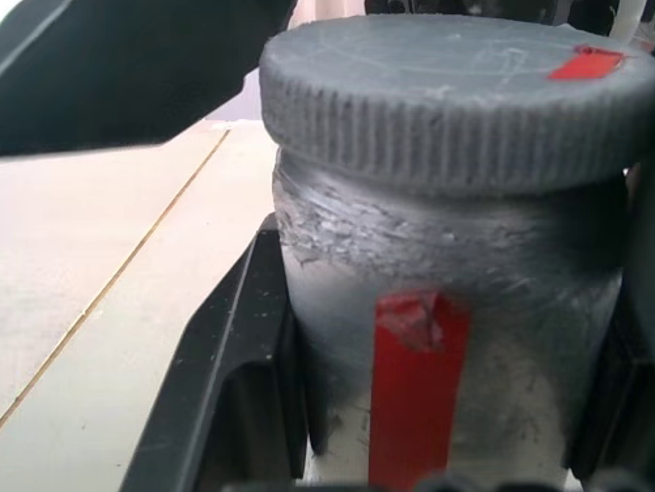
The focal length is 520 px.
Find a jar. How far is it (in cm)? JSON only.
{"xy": [455, 301], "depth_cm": 5.4}
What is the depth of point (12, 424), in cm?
25.6
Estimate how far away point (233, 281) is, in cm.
6.8
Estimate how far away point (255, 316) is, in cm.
6.2
